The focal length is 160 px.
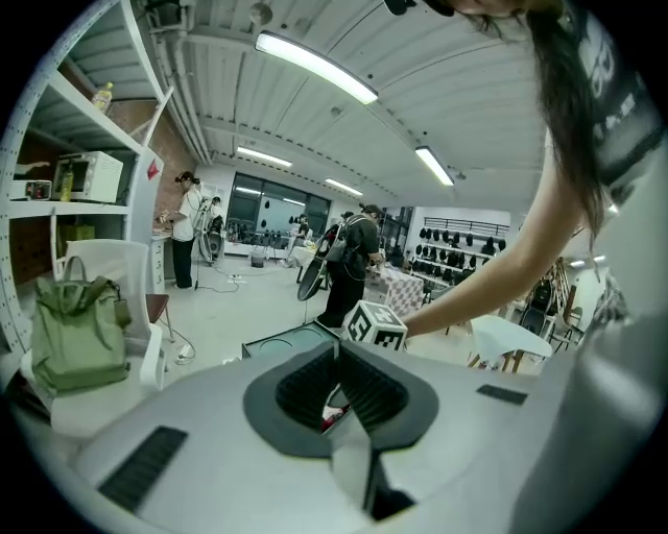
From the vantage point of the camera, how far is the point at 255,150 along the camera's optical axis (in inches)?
98.74

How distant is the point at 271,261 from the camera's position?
414.3 centimetres

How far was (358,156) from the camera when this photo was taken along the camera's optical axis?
2872 mm

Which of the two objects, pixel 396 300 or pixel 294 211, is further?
pixel 294 211

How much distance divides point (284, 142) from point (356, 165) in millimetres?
1646

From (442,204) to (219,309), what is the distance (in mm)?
5559

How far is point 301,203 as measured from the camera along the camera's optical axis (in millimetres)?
4719

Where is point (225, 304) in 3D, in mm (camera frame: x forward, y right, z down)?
(1680, -1345, 498)

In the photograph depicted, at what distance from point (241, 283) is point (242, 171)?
3.250 m

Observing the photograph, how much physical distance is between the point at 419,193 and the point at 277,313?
14.414ft

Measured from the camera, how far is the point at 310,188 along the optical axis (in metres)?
4.560

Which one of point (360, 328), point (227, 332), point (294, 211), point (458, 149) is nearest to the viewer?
point (360, 328)

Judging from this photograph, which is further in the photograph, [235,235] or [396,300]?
[235,235]

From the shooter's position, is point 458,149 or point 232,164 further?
point 232,164

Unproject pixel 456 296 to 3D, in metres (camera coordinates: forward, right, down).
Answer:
(0.235, 0.215, 0.058)

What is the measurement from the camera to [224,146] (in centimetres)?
272.0

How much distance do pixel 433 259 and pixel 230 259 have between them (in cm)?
487.4

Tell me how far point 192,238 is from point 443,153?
12.873 ft

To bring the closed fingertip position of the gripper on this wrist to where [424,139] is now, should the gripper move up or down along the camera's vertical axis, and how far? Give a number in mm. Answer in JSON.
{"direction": "up", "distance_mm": 1940}

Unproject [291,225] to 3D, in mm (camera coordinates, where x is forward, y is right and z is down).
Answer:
(4749, -1360, -1192)

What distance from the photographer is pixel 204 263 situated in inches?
108.27

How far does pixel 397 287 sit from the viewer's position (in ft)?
4.610

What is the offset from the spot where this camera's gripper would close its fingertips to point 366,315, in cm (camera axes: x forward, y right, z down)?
(11.4, 3.9, 2.3)

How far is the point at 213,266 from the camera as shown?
9.028 feet

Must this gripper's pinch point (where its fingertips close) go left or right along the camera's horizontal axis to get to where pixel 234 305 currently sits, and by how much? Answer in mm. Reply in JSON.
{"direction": "left", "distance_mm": 1251}

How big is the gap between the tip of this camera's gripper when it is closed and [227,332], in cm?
164.4

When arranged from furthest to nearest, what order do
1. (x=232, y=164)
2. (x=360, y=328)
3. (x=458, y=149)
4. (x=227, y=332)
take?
(x=232, y=164)
(x=458, y=149)
(x=227, y=332)
(x=360, y=328)
